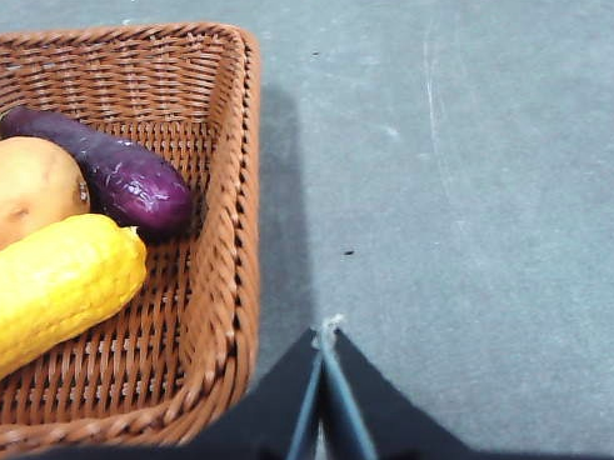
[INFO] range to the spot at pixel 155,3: 564 mm.
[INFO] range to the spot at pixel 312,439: 104 mm.
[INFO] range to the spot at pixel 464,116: 391 mm.
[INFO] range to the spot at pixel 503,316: 259 mm.
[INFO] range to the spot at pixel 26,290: 211 mm.
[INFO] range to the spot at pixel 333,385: 104 mm.
